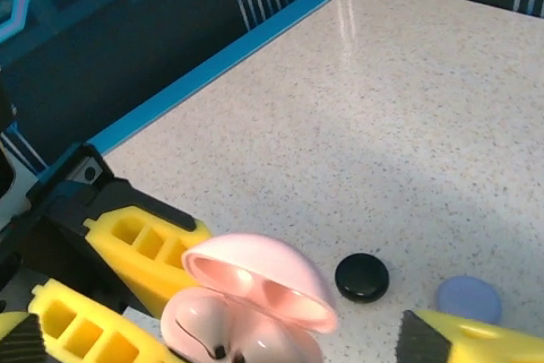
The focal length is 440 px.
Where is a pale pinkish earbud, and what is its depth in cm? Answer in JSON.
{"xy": [205, 320], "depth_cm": 12.5}
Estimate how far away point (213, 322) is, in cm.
12.4
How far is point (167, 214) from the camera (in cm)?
15.8
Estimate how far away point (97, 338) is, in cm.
13.7
